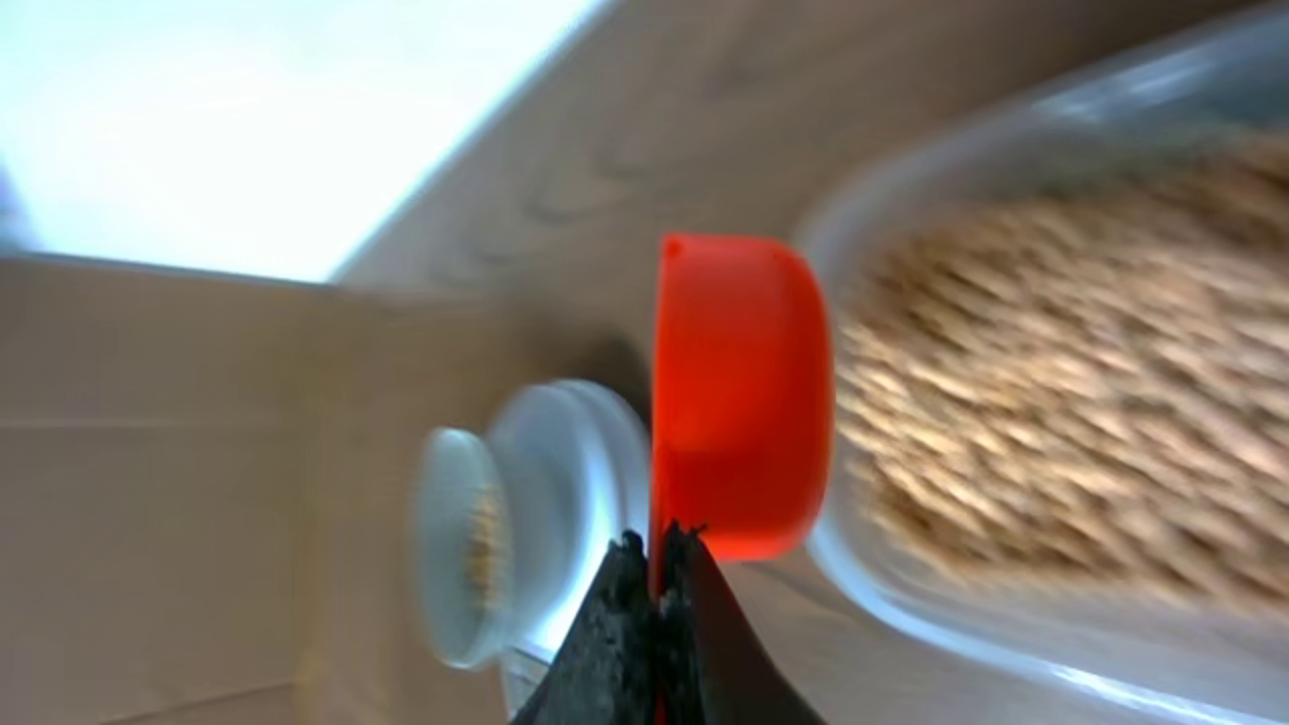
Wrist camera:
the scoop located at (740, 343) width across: 3.0 centimeters.
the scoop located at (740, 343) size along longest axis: 5.6 centimeters.
